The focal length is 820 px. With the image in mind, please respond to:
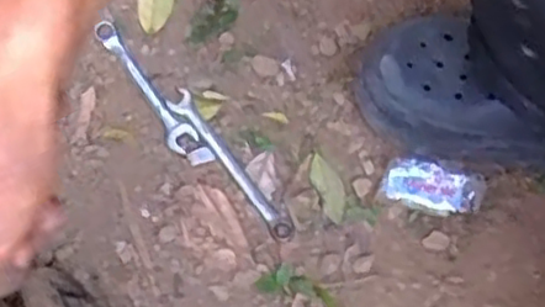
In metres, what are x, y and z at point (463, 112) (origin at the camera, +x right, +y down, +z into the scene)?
(0.151, -0.032, 0.642)

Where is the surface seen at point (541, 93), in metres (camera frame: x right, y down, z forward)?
(0.191, -0.043, 0.574)

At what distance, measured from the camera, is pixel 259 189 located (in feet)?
2.273

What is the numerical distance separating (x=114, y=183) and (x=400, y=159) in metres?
0.241

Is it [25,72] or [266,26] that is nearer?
[25,72]

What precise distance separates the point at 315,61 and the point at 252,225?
0.160m

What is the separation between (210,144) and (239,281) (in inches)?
4.76

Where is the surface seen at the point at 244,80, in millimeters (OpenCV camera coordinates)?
(-24, -64, 726)

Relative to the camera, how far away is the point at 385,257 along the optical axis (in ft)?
2.193

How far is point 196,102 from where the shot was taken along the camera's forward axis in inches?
28.31

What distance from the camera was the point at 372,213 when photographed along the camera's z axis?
683mm

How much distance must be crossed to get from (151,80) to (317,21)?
158 millimetres

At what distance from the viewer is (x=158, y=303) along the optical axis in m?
0.666

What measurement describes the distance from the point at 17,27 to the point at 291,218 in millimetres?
413

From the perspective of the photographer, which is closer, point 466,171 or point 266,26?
point 466,171

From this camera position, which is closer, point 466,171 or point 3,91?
point 3,91

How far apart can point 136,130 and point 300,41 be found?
0.165 meters

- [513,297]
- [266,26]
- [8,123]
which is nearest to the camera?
[8,123]

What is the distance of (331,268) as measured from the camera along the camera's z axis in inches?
26.29

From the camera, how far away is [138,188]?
2.287 ft

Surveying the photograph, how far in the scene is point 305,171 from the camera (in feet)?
2.286

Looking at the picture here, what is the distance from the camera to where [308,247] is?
67.6 centimetres

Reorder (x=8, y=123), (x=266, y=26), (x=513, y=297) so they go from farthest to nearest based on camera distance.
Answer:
(x=266, y=26), (x=513, y=297), (x=8, y=123)
